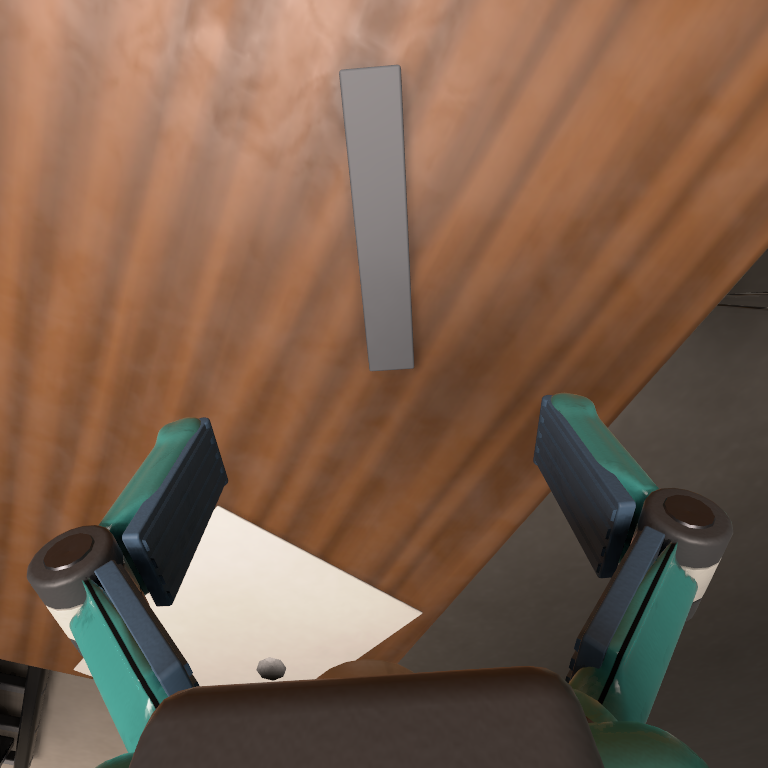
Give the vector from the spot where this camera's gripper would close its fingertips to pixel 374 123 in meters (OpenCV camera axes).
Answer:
(-0.005, -0.191, 0.162)

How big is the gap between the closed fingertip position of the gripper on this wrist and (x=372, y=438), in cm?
30.5

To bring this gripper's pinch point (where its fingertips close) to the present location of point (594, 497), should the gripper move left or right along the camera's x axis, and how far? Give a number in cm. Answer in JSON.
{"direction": "right", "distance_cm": 5.0}

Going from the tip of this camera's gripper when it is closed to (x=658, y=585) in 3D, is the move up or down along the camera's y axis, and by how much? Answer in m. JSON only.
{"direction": "down", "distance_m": 0.018}

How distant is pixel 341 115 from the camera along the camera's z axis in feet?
0.990

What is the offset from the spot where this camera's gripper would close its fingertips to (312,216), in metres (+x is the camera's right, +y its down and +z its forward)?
(-0.052, -0.143, 0.199)

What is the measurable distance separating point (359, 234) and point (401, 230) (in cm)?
3.2

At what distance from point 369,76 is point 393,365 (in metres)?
0.210

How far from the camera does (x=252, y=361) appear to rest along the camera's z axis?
1.295ft

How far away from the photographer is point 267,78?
0.955ft

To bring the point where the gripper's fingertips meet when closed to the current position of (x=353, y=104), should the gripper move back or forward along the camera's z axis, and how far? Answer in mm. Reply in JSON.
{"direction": "forward", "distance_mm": 156}

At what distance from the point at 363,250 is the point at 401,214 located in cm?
3.9

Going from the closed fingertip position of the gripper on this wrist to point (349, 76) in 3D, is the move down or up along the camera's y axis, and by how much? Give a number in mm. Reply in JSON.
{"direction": "up", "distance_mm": 214}

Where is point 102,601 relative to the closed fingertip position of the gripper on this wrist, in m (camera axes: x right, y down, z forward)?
(-0.048, 0.022, -0.057)

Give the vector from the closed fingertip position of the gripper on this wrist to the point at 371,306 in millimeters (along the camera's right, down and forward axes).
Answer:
(-8, -80, 226)

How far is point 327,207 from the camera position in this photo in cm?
33.1

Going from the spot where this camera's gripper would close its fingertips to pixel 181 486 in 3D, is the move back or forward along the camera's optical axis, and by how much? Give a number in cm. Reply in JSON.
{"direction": "back", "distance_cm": 2.6}

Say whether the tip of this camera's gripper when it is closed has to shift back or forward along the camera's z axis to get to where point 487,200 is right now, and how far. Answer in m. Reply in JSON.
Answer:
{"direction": "forward", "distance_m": 0.194}

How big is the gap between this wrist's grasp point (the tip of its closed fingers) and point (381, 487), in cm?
34.7

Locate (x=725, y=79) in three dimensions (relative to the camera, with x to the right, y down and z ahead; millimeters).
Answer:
(225, -201, 292)
